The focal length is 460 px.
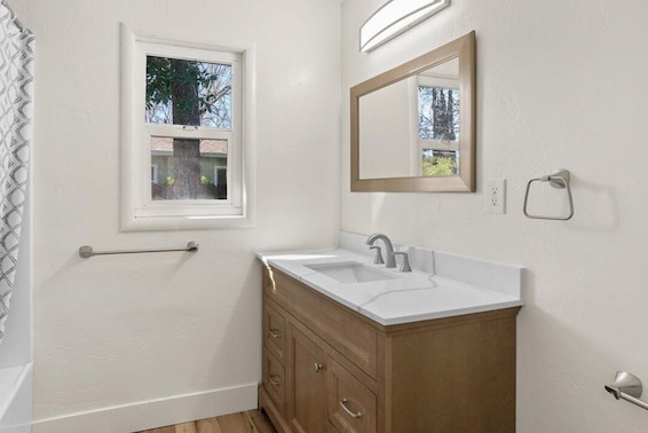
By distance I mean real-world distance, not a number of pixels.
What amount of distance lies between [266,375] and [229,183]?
3.39 ft

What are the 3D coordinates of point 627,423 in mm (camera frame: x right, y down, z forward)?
(774, 526, 1165)

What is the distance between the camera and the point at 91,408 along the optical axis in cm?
222

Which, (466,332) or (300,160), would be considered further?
(300,160)

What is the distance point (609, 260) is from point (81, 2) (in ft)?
7.75

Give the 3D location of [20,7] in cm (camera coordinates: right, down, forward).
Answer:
(-134, -92, 204)

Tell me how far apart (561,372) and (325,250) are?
144 centimetres

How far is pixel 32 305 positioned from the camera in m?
2.10

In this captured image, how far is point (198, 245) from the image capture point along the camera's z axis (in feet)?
7.77

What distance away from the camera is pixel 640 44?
3.64 ft

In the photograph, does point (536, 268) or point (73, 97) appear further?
point (73, 97)

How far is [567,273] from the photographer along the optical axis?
1315mm

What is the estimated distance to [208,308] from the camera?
2.41 meters

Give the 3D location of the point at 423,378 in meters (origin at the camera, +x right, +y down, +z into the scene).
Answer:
(0.28, 0.46, 1.32)

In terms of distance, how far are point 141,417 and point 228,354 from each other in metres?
0.50

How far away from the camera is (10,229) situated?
1.87 m

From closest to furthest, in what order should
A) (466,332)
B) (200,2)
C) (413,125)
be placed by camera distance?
(466,332)
(413,125)
(200,2)

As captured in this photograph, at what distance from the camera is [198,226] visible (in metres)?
2.35

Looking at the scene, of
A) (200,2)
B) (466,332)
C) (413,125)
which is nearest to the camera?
(466,332)

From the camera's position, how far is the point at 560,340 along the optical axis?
1.34m

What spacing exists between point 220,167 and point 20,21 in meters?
1.05

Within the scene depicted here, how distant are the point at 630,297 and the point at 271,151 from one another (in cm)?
180
